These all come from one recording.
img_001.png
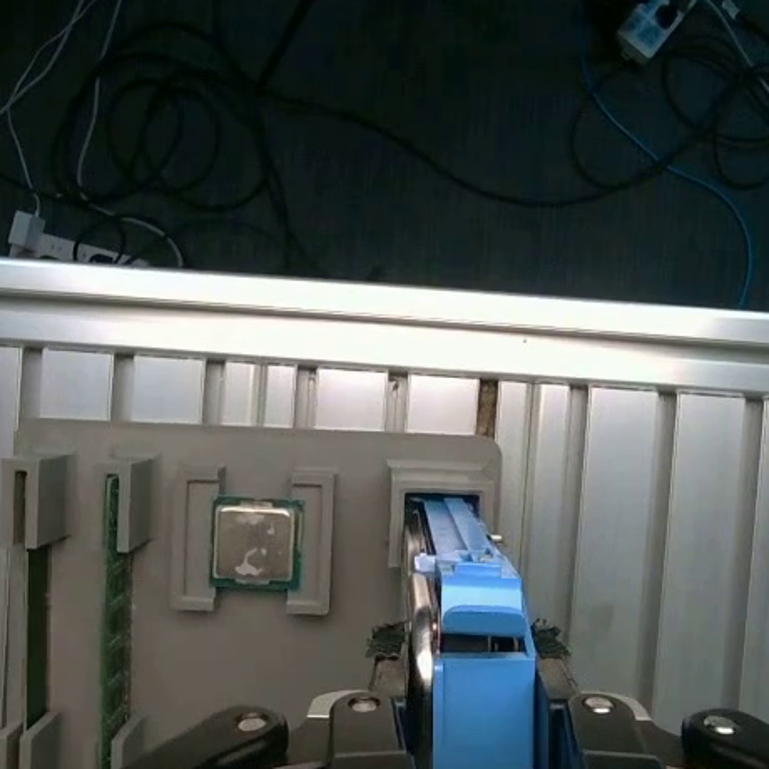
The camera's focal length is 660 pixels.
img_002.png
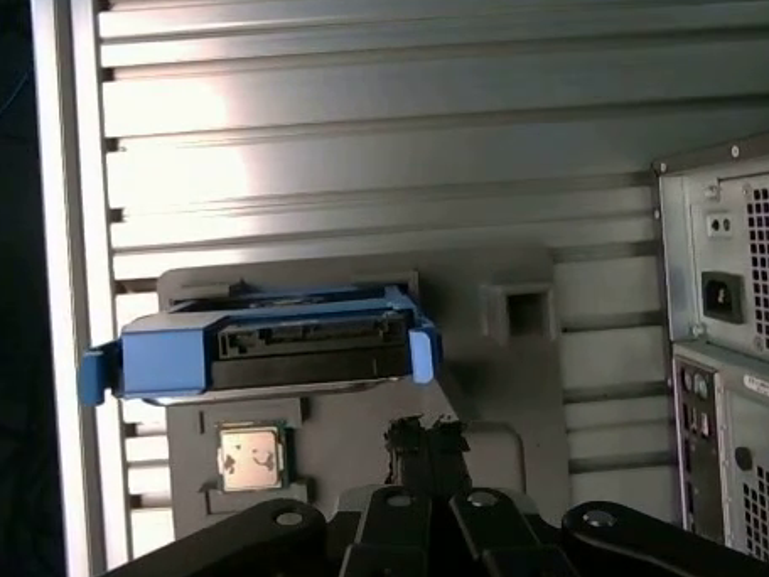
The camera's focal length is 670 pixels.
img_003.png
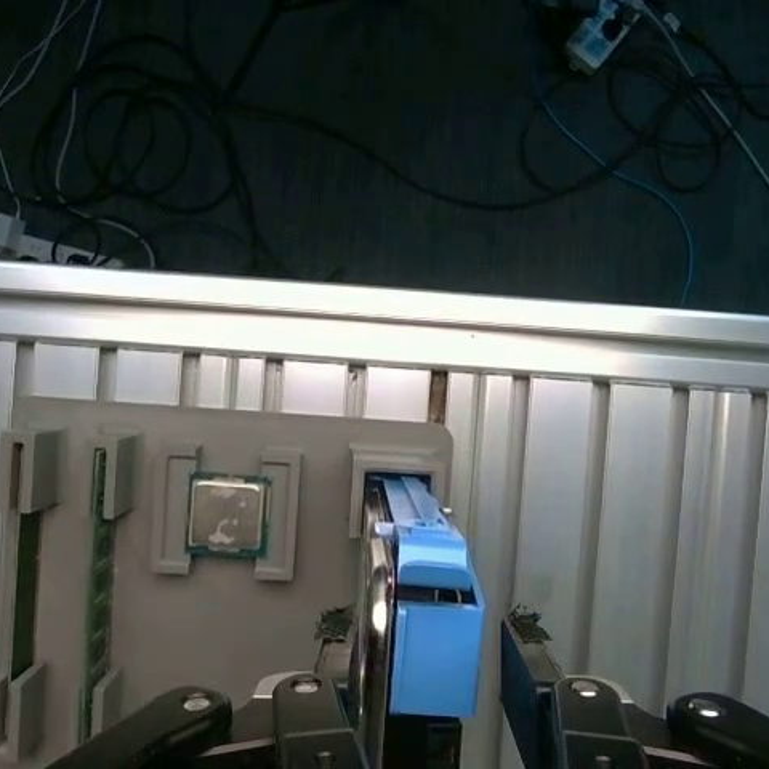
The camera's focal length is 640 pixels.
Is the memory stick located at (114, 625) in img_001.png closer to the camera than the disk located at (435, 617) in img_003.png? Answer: no
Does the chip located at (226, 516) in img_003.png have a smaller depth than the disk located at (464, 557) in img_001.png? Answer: no
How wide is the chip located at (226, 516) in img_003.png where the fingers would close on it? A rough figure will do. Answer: roughly 4 cm
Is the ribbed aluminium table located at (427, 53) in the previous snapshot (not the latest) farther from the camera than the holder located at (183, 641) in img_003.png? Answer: yes
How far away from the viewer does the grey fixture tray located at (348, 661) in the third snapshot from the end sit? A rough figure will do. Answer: roughly 28 cm
